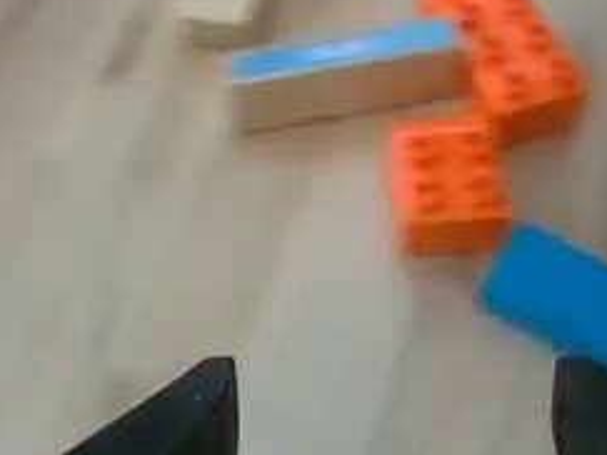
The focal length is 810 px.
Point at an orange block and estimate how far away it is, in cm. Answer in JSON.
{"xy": [448, 178], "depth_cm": 23.6}
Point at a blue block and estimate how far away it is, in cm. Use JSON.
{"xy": [570, 298], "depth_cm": 22.1}
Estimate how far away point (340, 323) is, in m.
0.235
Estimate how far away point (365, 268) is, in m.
0.244
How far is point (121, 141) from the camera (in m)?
0.269
